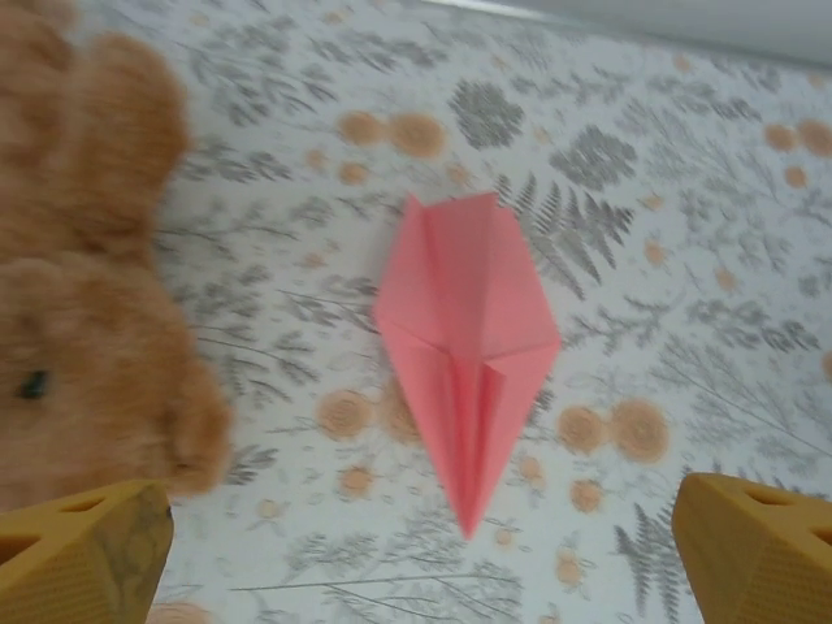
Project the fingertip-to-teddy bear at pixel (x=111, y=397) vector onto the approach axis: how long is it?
Around 10.0 centimetres
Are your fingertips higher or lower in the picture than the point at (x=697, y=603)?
Higher
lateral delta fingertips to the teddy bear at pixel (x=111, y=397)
Left by 12.4 centimetres
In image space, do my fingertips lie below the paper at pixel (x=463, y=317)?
Yes
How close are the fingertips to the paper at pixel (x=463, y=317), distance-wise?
Around 21.8 centimetres
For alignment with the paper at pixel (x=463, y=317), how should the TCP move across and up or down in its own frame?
Right by 2.7 centimetres, then down by 6.3 centimetres
